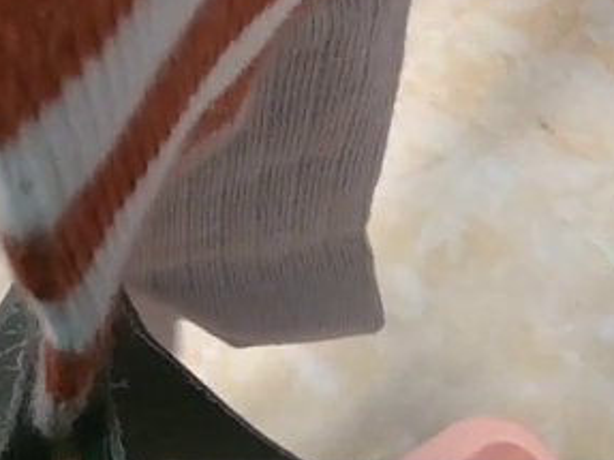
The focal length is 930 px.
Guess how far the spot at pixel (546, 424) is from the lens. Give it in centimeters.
Around 40.7 centimeters.
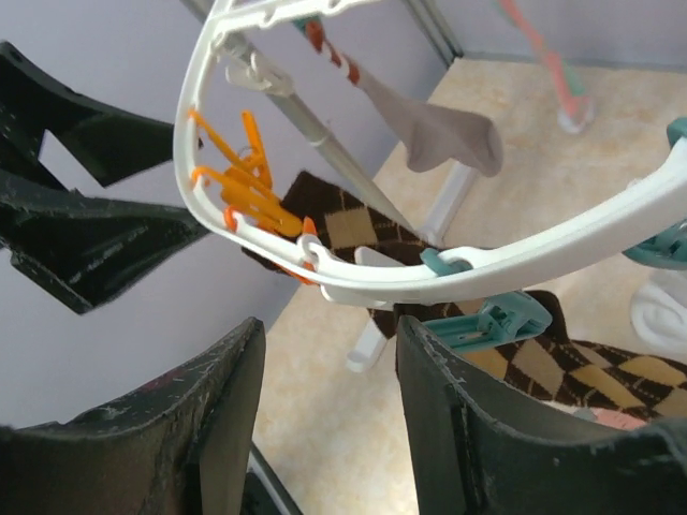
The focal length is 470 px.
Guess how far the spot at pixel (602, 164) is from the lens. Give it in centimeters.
Around 55.0 centimeters.
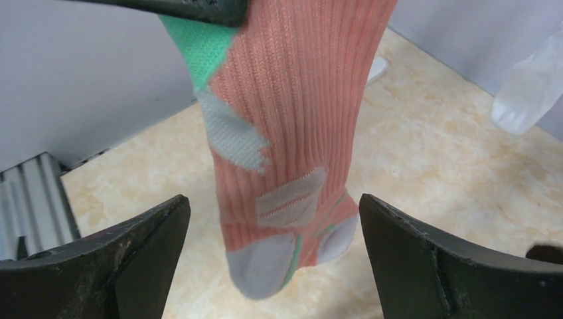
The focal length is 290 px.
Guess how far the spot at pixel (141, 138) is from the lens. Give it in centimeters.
Around 51.0 centimeters.
